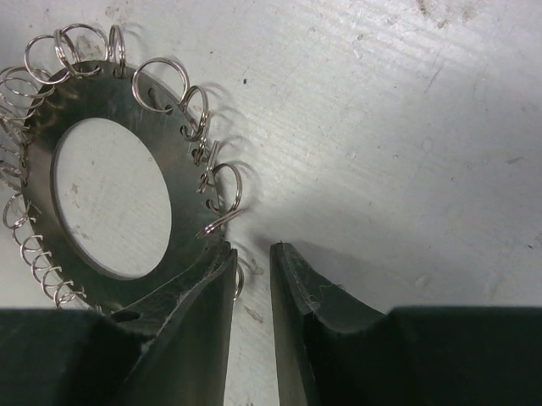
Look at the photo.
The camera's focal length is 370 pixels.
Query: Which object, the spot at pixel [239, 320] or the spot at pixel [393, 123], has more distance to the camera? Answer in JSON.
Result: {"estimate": "spot at pixel [239, 320]"}
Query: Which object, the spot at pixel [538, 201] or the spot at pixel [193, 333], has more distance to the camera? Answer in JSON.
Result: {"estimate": "spot at pixel [538, 201]"}
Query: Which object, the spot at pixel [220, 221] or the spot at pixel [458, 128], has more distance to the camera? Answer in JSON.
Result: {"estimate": "spot at pixel [220, 221]"}
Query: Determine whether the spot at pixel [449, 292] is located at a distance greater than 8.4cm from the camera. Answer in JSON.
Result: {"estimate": true}
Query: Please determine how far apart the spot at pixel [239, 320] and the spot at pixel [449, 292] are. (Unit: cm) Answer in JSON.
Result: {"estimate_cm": 9.4}
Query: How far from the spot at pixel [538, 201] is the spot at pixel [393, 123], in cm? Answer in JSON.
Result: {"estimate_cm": 5.1}
